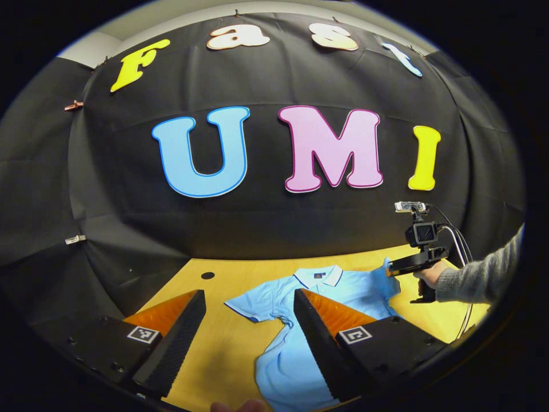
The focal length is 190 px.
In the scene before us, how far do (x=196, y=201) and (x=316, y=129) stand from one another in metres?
0.487

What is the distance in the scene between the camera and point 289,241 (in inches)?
25.89

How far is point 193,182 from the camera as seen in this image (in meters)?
0.555

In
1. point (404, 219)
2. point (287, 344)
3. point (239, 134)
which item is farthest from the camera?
point (404, 219)

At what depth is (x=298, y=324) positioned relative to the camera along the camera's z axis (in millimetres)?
351

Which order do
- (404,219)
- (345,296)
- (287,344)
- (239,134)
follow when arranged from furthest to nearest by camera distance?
1. (404,219)
2. (239,134)
3. (345,296)
4. (287,344)

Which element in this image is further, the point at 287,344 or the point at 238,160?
the point at 238,160

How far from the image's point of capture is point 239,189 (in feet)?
1.910

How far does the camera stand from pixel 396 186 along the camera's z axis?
585 mm

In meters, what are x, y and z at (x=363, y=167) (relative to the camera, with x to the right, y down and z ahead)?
(0.308, -0.147, 0.565)

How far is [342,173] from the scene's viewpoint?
22.45 inches

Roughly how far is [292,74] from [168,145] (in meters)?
0.516

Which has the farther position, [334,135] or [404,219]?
[404,219]

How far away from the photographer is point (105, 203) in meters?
0.510

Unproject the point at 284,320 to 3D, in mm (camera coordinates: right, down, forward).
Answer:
(37, 330, 382)

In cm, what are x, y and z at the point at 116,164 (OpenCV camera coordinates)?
(-61.2, -19.6, 50.7)

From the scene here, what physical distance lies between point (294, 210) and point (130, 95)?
849mm

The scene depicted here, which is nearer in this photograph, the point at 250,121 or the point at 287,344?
the point at 287,344

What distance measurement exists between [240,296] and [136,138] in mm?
730

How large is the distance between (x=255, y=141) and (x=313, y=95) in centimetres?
27.2

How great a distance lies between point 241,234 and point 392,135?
2.343ft

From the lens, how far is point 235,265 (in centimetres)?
69.0

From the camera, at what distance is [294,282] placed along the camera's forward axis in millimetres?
571
